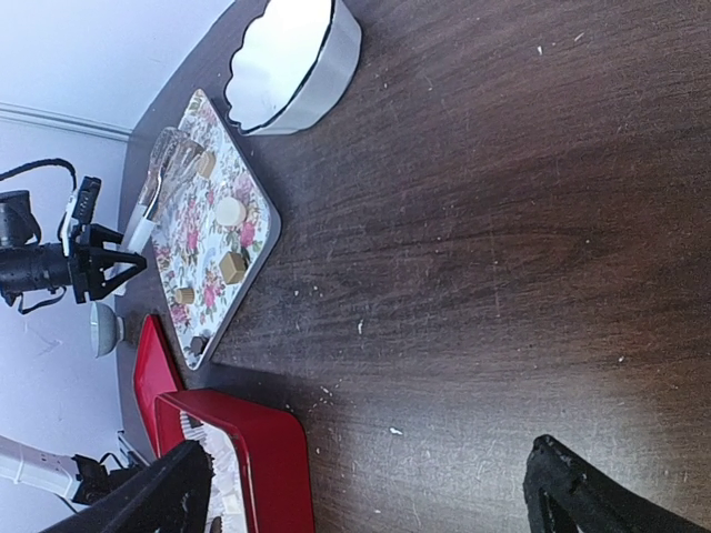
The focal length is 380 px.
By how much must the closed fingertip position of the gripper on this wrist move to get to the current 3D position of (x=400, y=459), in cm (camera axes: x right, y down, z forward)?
(2.2, 6.4, 11.5)

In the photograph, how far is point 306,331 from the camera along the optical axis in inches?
10.62

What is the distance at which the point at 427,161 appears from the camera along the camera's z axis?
212 millimetres

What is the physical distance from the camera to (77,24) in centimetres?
41.7

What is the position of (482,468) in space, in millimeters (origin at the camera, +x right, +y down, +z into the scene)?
(65, 108, 173)

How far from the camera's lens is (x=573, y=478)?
67mm

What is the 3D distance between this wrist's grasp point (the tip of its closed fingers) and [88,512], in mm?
70

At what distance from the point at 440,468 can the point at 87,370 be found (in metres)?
0.799

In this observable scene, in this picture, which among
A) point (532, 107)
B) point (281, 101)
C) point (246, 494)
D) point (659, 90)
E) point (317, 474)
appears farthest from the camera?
point (281, 101)

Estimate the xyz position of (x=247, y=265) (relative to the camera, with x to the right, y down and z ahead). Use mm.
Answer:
(-100, 1, 323)

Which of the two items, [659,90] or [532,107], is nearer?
[659,90]

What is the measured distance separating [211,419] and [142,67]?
26.05 inches

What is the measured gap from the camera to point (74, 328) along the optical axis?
2.125 ft

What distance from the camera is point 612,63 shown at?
139 mm

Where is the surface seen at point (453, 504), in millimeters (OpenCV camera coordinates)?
(53, 137, 180)

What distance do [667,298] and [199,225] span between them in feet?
1.372

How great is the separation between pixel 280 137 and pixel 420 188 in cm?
15.7

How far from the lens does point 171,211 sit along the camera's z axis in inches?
18.22

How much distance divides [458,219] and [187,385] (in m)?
0.381

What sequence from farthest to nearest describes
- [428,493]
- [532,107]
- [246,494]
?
[246,494]
[428,493]
[532,107]

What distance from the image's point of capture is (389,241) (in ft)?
0.742

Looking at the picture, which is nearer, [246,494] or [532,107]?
[532,107]

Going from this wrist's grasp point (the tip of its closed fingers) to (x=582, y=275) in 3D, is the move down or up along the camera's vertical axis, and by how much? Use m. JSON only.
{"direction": "up", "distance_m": 0.049}

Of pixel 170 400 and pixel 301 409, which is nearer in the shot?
pixel 301 409

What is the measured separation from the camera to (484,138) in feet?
0.615

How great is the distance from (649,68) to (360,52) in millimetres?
200

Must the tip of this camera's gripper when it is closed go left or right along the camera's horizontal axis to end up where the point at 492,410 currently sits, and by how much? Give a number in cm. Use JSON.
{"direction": "right", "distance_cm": 6.5}
